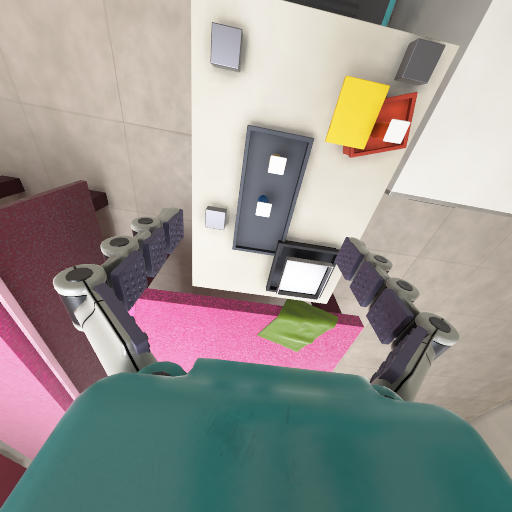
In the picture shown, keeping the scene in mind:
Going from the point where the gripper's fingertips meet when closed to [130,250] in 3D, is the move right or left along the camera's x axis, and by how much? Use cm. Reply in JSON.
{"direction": "left", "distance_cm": 6.3}

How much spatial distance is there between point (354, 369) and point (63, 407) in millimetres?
2590

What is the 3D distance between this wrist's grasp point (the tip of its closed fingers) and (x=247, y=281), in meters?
0.565

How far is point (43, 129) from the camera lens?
42.55 inches

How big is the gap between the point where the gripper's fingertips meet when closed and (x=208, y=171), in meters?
0.428

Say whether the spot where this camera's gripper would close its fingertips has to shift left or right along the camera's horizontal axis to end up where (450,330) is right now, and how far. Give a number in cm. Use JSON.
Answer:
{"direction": "right", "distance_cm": 7.3}

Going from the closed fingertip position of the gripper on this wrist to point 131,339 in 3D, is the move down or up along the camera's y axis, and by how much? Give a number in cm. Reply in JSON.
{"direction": "down", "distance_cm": 3.9}

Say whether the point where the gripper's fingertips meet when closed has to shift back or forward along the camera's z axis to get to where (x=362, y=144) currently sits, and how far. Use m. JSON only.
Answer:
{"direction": "forward", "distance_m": 0.264}

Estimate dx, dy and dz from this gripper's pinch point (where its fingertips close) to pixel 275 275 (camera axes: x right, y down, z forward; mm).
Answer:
(59, 79, 519)

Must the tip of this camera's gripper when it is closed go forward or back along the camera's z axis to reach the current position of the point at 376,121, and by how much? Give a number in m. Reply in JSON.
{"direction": "forward", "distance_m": 0.259}

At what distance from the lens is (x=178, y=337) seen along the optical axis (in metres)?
0.886

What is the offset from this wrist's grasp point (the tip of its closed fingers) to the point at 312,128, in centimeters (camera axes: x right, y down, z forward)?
(12.1, -27.2, 30.5)

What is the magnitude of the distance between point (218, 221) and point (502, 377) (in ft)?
12.748

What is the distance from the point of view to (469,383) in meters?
2.500

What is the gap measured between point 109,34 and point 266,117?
1034mm

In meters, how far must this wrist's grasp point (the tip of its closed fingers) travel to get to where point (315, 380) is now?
0.110

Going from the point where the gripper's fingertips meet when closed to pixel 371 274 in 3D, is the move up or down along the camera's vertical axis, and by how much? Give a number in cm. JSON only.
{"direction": "down", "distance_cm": 2.5}

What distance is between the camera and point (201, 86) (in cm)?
41.6

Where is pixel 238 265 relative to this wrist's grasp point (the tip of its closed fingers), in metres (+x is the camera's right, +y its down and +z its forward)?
(-0.064, 0.046, 0.517)

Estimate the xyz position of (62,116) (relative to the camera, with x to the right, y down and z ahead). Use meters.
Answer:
(-1.003, -0.723, 1.048)
